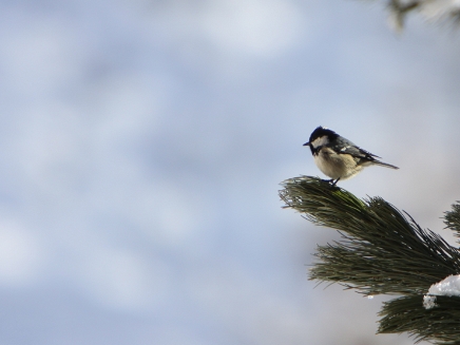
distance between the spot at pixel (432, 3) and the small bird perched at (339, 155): 60 cm
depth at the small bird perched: 87 cm
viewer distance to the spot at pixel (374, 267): 44 cm
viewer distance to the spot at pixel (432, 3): 27 cm
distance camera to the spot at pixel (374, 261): 45 cm
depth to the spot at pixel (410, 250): 44 cm
